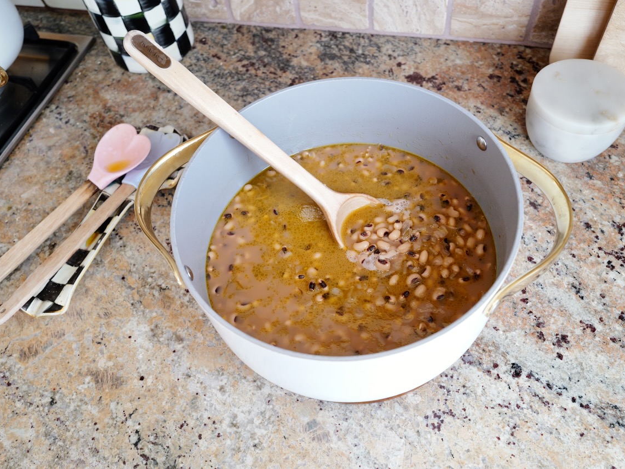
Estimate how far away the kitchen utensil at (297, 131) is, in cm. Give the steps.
Endpoints: (231, 351), (471, 113)
True size: about 29.7 cm
Size in the image = sqrt((471 - 231)^2 + (351 - 113)^2) = 338 px
Focal length: about 550 px
Distance from the camera = focal length * true size / size in the image = 550 * 29.7 / 338 = 48.3 cm
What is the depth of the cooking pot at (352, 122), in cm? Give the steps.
Endpoints: (228, 347), (467, 110)
True size: about 29.7 cm
Size in the image = sqrt((467 - 228)^2 + (347 - 110)^2) = 337 px
Distance from the camera = focal length * true size / size in the image = 550 * 29.7 / 337 = 48.5 cm
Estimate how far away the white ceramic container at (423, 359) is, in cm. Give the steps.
Endpoints: (226, 344), (464, 108)
True size: about 29.5 cm
Size in the image = sqrt((464 - 226)^2 + (344 - 108)^2) = 335 px
Distance from the camera = focal length * true size / size in the image = 550 * 29.5 / 335 = 48.4 cm
